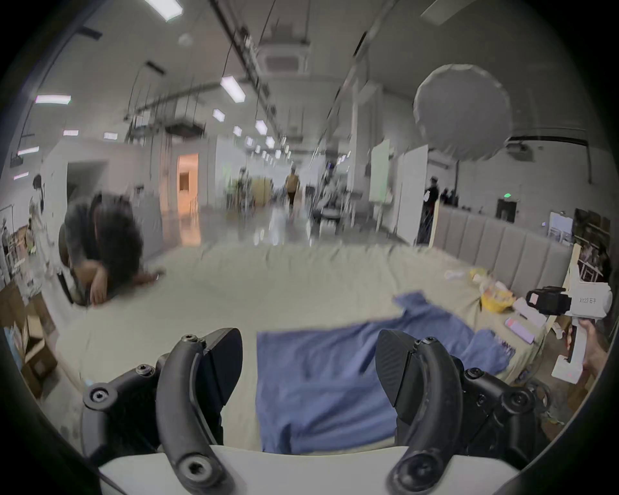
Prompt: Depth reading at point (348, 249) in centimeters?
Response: Approx. 117.2 cm.

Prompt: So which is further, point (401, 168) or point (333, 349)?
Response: Point (401, 168).

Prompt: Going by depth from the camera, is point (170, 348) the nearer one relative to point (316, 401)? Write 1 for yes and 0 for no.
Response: 0

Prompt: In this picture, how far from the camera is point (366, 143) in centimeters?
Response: Approx. 533.6 cm.

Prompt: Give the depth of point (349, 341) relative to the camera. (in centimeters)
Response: Approx. 43.3 cm.

